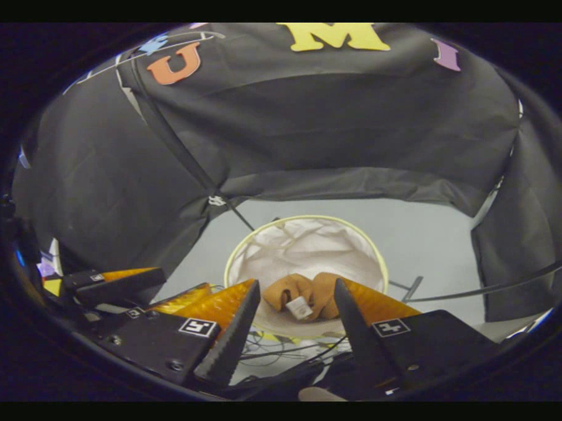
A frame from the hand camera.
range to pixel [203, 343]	0.052m
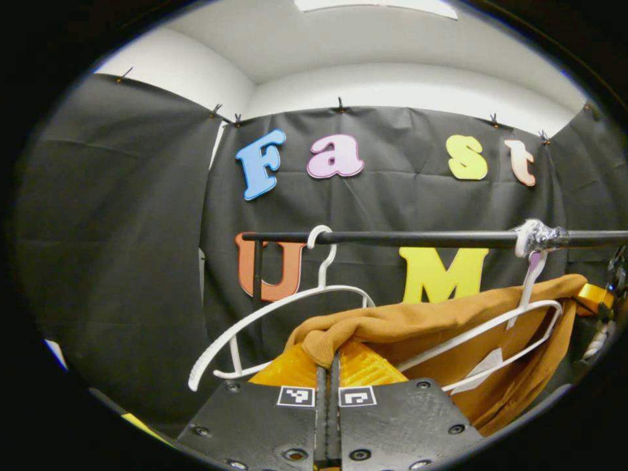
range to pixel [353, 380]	0.074m
